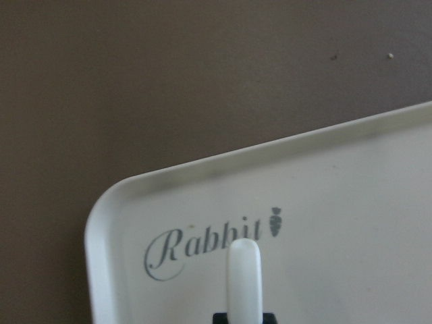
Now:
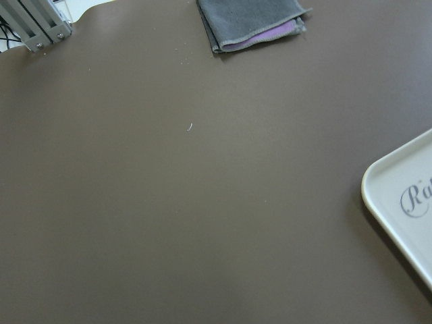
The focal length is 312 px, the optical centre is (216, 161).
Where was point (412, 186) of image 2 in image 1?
[177, 230]
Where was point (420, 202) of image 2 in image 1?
[175, 259]
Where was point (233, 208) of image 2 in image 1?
out of view
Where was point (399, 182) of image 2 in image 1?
[162, 218]
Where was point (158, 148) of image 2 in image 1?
out of view
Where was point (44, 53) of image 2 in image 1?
out of view
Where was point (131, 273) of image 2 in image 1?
out of view
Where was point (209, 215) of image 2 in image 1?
out of view
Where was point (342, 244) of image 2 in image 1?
[42, 286]
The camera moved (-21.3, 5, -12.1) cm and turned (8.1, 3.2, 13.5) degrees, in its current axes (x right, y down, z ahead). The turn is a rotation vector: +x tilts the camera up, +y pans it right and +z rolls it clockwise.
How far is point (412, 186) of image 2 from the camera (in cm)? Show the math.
Same point in image 1: (177, 230)
Lens distortion: small
Corrected for the turn = (177, 230) rotated by (-8.1, -3.2, -13.5) degrees = (181, 288)
Shift in x = 181 - 412 = -231 px
Pixels from centre = 181 - 216 = -35 px
Depth = (focal length * move right - pixels from centre * move ahead) / shift = (312 * (-21.3) - (-35) * (-12.1)) / (-231) = (-6645.6 - 423.5) / (-231) = -7069.1 / (-231) = 30.6 cm
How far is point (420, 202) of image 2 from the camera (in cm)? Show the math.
Same point in image 1: (175, 259)
Lens distortion: small
Corrected for the turn = (175, 259) rotated by (-8.1, -3.2, -13.5) degrees = (185, 320)
Shift in x = 185 - 420 = -235 px
Pixels from centre = 185 - 216 = -31 px
Depth = (focal length * move right - pixels from centre * move ahead) / shift = (312 * (-21.3) - (-31) * (-12.1)) / (-235) = (-6645.6 - 375.1) / (-235) = -7020.7 / (-235) = 29.9 cm
